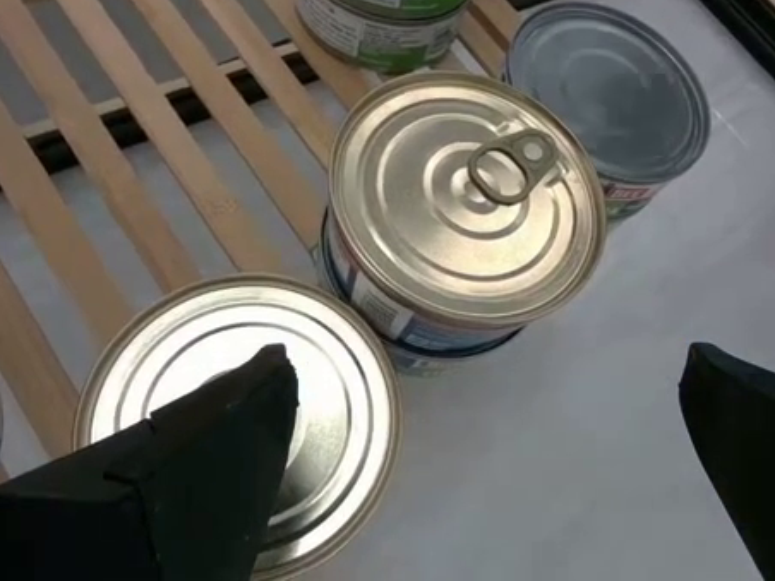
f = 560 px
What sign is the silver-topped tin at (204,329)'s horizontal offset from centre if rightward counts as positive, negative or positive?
negative
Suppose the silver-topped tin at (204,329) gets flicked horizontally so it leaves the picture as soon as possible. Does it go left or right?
left
